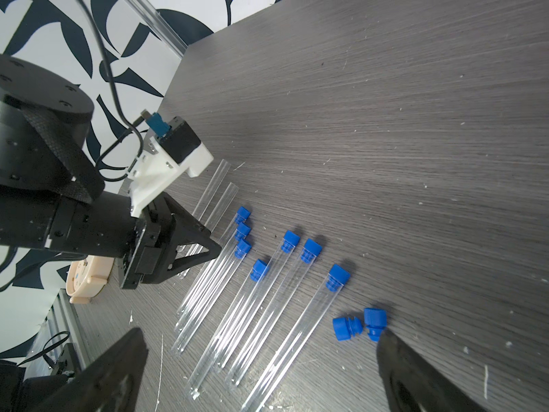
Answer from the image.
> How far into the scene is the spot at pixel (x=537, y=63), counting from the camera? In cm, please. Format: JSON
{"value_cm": 18.4}
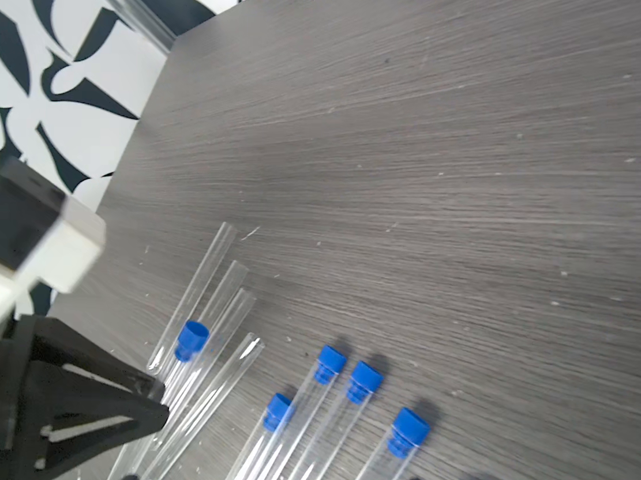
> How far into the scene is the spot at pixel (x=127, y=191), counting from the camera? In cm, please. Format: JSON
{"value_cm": 62.7}
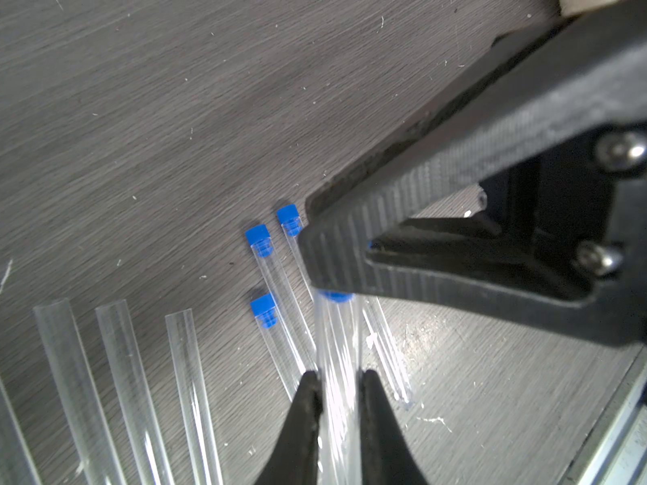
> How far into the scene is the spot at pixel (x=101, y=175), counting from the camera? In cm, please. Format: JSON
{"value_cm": 19.0}
